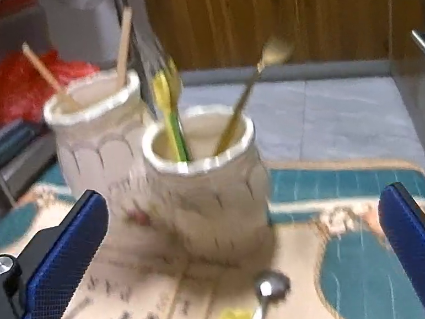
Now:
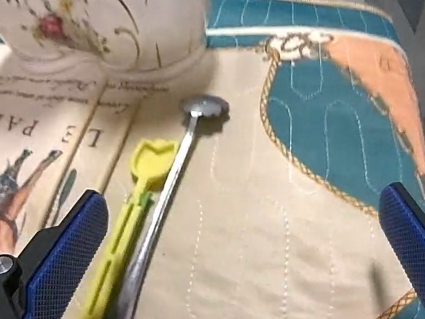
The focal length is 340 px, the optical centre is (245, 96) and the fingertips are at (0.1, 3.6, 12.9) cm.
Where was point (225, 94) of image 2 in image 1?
[286, 268]
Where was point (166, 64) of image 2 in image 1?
[238, 248]
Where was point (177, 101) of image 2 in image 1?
[248, 277]
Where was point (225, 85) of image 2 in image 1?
[285, 259]
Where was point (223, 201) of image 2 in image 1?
out of view
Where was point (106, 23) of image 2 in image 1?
[190, 226]
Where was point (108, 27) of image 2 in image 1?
[191, 228]
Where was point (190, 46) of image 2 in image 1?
[256, 233]
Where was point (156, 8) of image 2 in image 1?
[229, 215]
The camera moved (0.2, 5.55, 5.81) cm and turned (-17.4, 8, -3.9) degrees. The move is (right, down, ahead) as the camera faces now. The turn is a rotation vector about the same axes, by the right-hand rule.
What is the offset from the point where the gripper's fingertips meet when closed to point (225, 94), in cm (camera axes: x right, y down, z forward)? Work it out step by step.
Same point in image 1: (286, 268)
Lens distortion: too large to triangulate
Depth by eye ≈ 20.1 cm
Right of the camera = (x - centre x) * depth / focal length = (225 - 245) * 20.1 / 340 = -1.2 cm
Down from the camera = (y - centre y) * depth / focal length = (94 - 96) * 20.1 / 340 = -0.1 cm
From the fingertips = (right, down, depth) - fingertips = (-1.2, -0.1, 20.1) - (0.1, 3.6, 12.9) = (-1.3, -3.7, 7.2) cm
Between the fingers? no
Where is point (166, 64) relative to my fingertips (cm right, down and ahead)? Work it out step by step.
Same point in image 1: (238, 248)
Lens distortion: too large to triangulate
Depth by eye ≈ 20.1 cm
Right of the camera = (x - centre x) * depth / focal length = (166 - 245) * 20.1 / 340 = -4.7 cm
Down from the camera = (y - centre y) * depth / focal length = (64 - 96) * 20.1 / 340 = -1.9 cm
From the fingertips = (right, down, depth) - fingertips = (-4.7, -1.9, 20.1) - (0.1, 3.6, 12.9) = (-4.8, -5.5, 7.2) cm
Between the fingers? no
